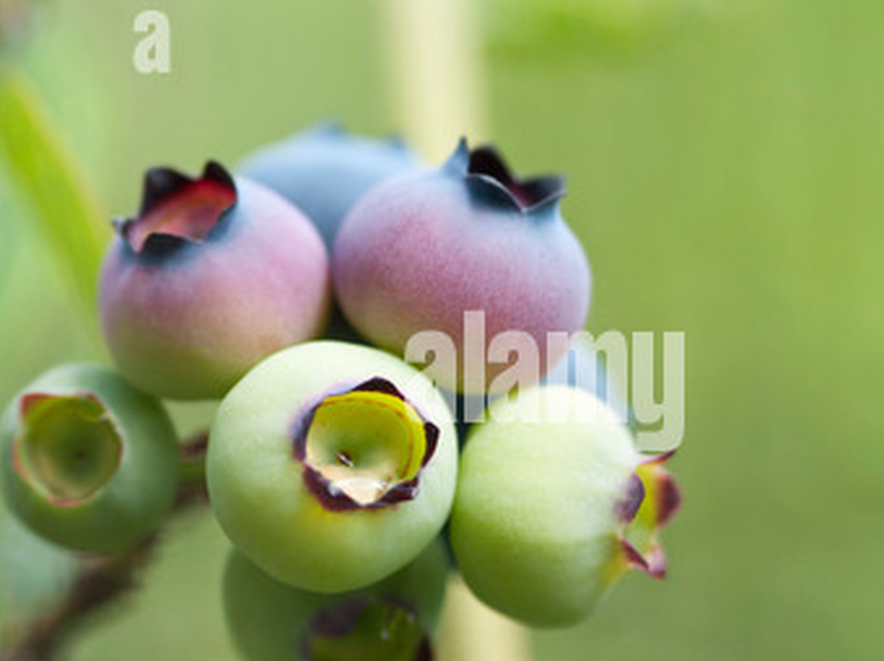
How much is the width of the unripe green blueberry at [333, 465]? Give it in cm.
1.3 cm.
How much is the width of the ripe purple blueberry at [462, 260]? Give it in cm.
1.4 cm.
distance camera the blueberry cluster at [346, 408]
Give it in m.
0.110 m.
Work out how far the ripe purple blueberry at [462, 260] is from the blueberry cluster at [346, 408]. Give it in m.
0.011 m.
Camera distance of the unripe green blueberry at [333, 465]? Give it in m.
0.110 m.
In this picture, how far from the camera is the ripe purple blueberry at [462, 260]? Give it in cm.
11.5 cm.
